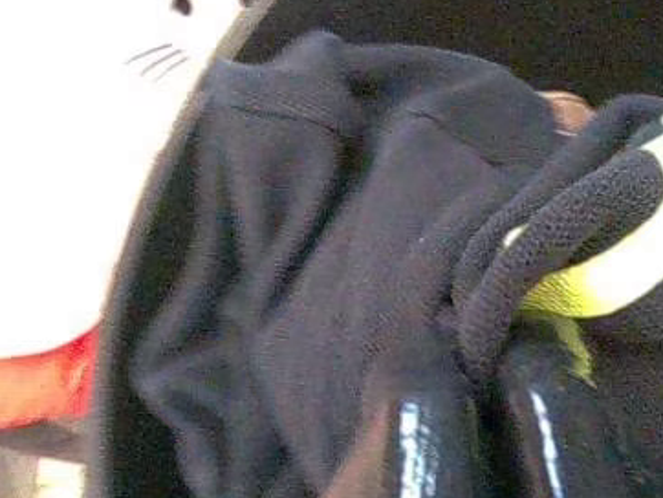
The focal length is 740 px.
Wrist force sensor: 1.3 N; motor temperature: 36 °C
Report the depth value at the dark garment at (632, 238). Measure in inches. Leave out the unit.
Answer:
3.4
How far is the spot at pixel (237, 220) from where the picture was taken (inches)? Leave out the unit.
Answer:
7.2
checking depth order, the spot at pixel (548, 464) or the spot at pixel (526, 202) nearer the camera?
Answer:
spot at pixel (548, 464)
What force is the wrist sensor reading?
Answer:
1.3 N
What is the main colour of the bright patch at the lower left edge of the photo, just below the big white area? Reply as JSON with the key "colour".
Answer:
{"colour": "red"}
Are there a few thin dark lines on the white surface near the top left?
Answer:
Yes, there are a few thin dark lines on it.
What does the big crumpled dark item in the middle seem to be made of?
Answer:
Soft fabric
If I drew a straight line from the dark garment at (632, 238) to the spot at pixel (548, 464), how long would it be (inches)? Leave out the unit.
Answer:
1.4
